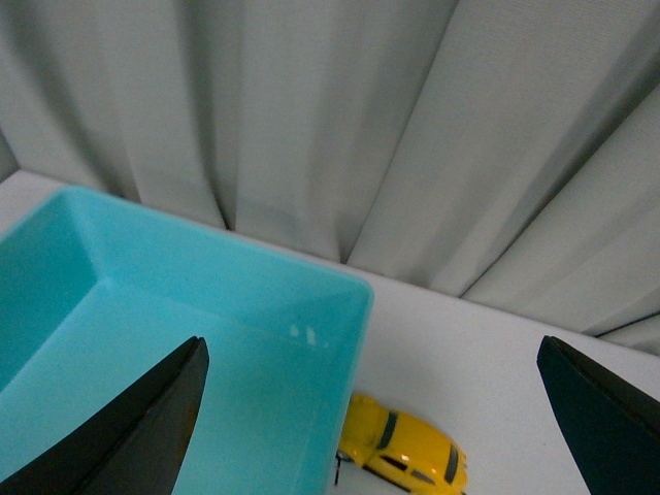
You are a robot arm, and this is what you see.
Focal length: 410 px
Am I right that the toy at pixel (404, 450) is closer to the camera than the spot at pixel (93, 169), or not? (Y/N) Y
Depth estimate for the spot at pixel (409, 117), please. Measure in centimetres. ~30.0 cm
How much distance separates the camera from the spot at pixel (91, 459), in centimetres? ~6.3 cm
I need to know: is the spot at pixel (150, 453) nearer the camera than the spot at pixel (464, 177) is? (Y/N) Y
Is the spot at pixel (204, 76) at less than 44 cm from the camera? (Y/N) Y
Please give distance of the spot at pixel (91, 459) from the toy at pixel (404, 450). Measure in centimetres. ~26.4 cm
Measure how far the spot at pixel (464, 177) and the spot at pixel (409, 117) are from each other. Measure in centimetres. ~6.5 cm
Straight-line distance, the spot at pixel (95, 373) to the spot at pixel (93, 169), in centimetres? ~21.0 cm
